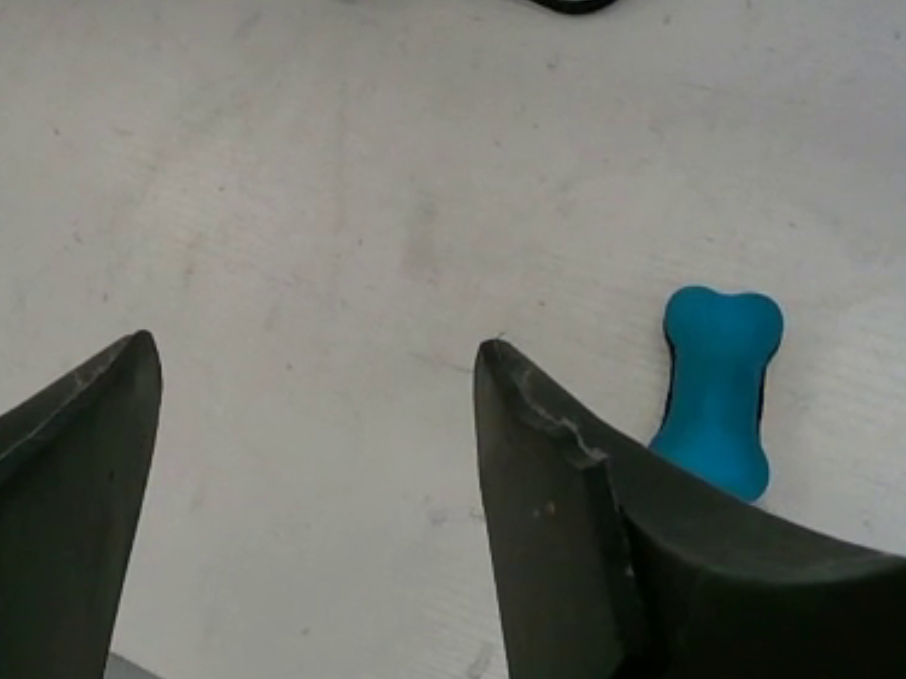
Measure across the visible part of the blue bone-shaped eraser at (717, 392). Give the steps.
Real span ≈ 3.1 cm
Edges: (669, 387), (763, 397)
Span in pixels = √((763 - 669)² + (397 - 387)²) = 95 px
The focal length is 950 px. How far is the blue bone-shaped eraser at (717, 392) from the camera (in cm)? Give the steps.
Distance from the camera = focal length · real span / span in pixels = 950 · 3.1 / 95 = 31.0 cm
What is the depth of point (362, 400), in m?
0.380
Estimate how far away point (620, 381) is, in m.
0.351
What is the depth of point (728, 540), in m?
0.072
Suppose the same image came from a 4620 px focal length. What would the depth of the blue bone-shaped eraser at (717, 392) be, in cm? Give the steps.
Distance from the camera = focal length · real span / span in pixels = 4620 · 3.1 / 95 = 150.8 cm
